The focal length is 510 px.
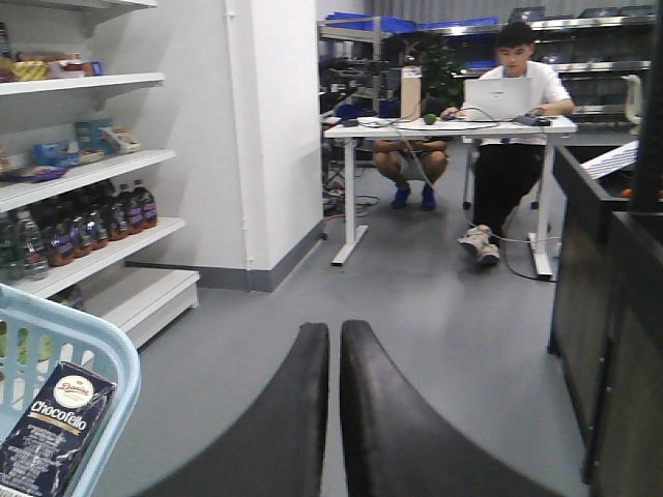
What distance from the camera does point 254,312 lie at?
2328mm

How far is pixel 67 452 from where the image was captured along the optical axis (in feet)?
1.016

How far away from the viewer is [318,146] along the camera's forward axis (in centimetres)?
309.5

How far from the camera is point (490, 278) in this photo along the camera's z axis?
2.580 metres

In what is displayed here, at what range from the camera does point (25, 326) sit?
0.377 meters

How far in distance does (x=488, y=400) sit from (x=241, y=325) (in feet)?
3.467

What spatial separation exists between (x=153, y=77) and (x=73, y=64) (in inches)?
16.59

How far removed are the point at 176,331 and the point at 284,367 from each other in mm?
2229

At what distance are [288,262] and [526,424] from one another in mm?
1494

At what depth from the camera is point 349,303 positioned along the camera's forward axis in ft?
7.775

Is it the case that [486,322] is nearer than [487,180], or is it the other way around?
[486,322]

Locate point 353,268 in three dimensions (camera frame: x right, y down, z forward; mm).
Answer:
(131, 199, 2776)

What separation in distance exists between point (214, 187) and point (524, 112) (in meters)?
1.578

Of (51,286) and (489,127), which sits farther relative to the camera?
(489,127)

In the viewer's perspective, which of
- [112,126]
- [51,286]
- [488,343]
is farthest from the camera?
[112,126]

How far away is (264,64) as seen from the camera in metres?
2.300

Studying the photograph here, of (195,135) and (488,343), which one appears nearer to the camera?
(488,343)

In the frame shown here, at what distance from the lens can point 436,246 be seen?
3.048 metres

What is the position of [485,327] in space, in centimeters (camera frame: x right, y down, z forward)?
(64.0, 39.3, 211.2)

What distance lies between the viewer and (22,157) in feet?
6.450

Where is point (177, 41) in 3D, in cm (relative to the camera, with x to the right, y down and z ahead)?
(-67.2, -84.4, 228.3)

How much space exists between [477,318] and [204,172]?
4.626 feet

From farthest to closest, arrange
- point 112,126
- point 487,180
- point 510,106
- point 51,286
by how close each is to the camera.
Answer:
1. point 487,180
2. point 510,106
3. point 112,126
4. point 51,286
